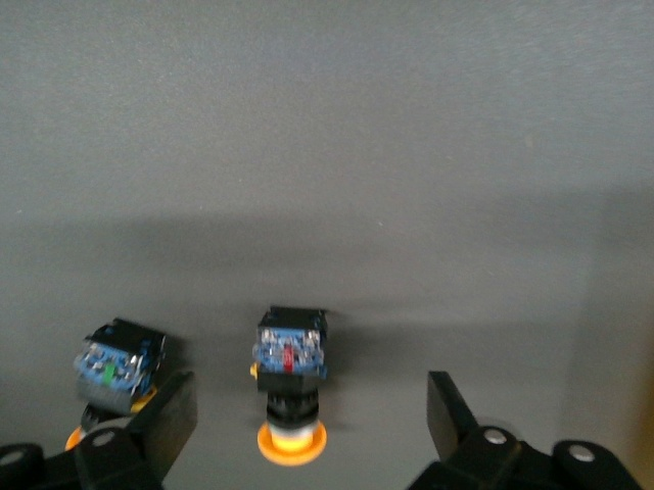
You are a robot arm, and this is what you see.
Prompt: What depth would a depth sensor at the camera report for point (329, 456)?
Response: Roughly 251mm.

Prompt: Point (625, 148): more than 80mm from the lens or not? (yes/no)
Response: Yes

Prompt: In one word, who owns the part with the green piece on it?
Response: Unknown

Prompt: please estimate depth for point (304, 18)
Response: Maybe 185mm.

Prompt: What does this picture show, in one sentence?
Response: Two push-button-like parts with blue bodies and orange-yellow ends lie on a plain grey surface, with a robot gripper's black fingers at the bottom of the view.

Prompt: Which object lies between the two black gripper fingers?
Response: The push-button part with the red piece on its blue body lies between the two black gripper fingers.

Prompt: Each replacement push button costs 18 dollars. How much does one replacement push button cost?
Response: One replacement push button costs 18 dollars.

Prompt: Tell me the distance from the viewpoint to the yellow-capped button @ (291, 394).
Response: 209mm or so.

